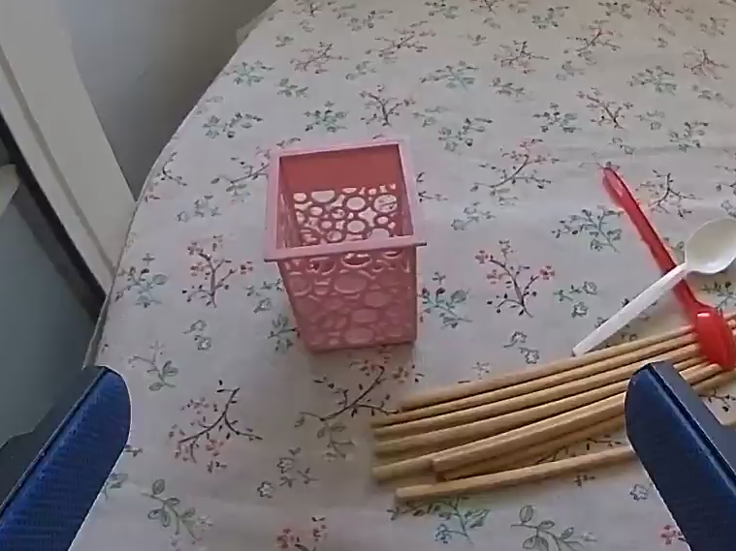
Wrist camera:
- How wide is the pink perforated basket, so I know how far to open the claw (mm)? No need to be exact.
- about 75 mm
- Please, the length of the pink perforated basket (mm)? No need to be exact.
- about 118 mm
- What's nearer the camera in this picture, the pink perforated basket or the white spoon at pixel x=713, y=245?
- the pink perforated basket
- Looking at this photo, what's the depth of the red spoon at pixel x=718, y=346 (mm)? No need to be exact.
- about 318 mm
